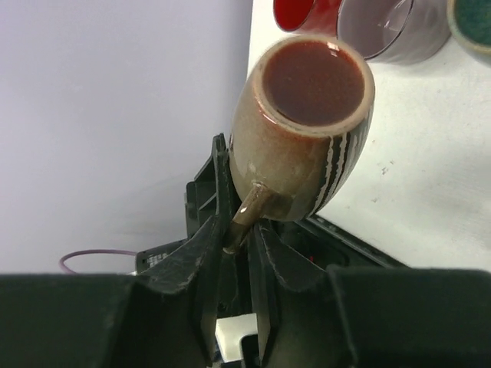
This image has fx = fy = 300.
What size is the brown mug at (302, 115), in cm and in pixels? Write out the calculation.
Physical size ~ 8.0 cm
Edges: (282, 220), (319, 35)
Size in the image = sqrt((319 - 282)**2 + (220 - 35)**2) = 189 px
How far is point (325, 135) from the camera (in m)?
0.100
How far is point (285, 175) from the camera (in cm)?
11.8
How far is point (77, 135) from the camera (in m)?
0.566
